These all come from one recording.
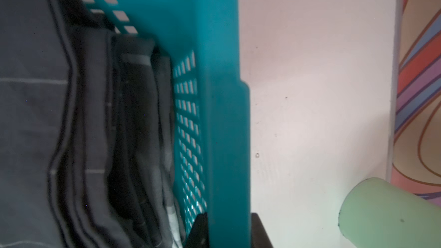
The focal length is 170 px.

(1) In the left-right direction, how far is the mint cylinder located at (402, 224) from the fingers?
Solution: 19.2 centimetres right
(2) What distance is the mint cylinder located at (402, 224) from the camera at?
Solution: 19.2 centimetres
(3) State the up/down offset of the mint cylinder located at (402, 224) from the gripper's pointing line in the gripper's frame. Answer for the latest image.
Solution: 9.0 centimetres down
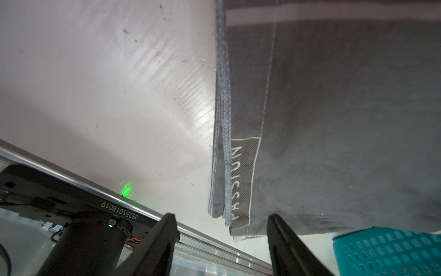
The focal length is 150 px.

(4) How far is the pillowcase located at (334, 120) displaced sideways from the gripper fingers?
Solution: 7.6 centimetres right
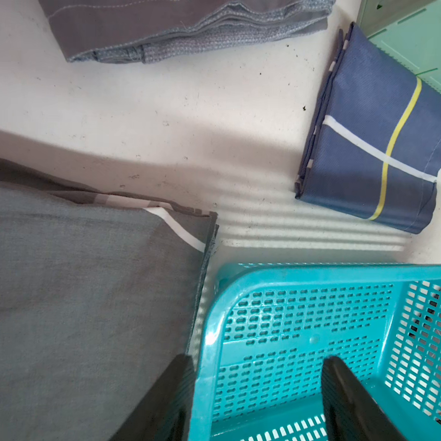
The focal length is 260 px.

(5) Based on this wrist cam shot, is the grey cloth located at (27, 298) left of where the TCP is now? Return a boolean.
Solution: True
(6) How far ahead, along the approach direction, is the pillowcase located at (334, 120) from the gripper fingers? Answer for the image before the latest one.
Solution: 3.4 centimetres
